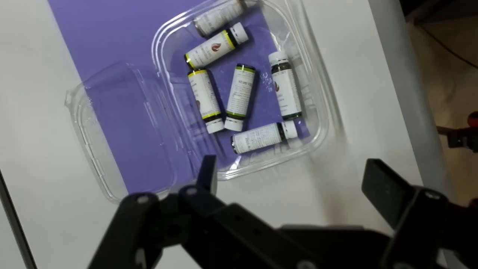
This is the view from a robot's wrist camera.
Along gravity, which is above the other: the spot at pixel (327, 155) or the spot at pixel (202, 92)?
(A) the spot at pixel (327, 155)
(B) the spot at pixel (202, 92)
(B)
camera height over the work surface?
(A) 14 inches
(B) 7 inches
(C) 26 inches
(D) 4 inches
(A)
